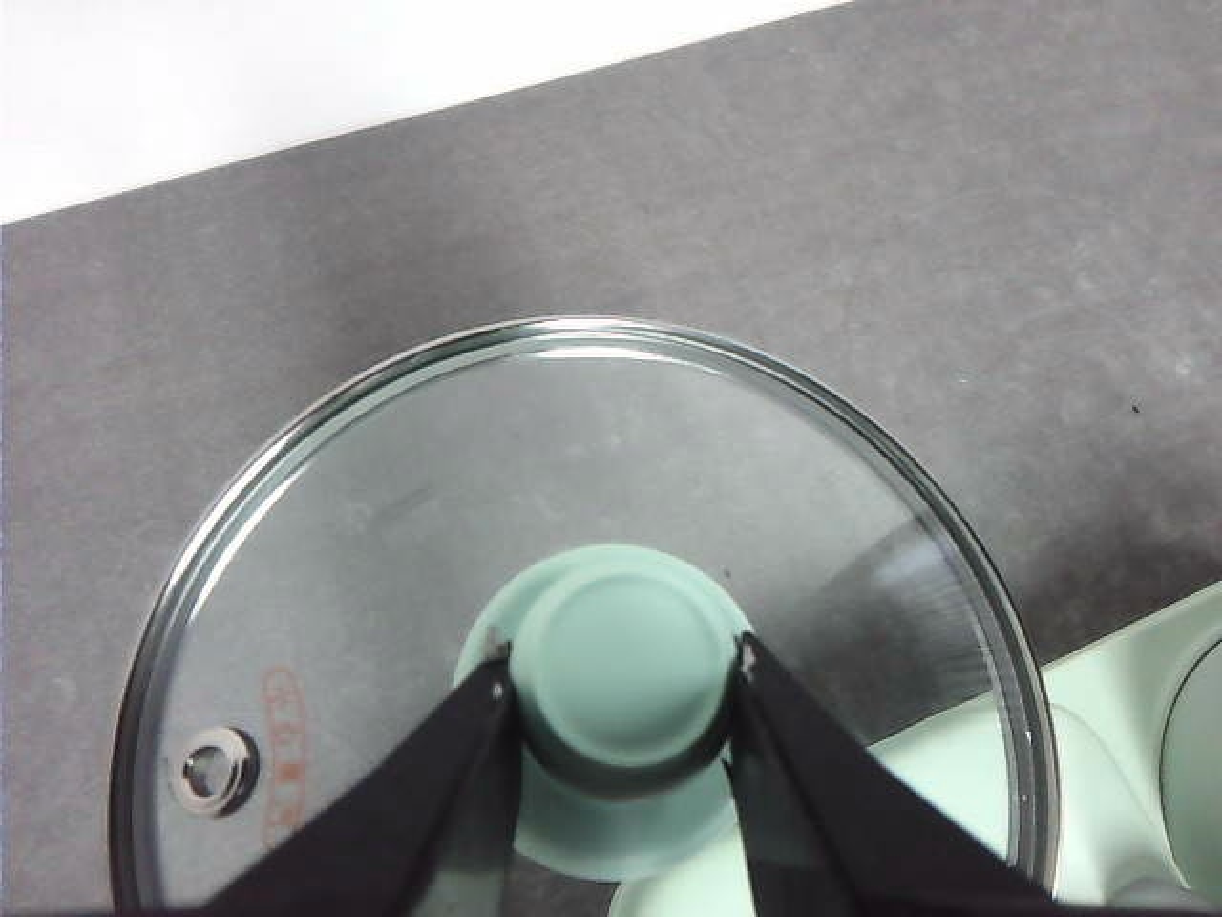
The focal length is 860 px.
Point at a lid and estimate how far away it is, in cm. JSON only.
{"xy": [558, 486], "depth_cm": 17.1}
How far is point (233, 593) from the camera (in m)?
0.147
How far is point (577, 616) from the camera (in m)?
0.110
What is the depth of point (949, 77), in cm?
50.5
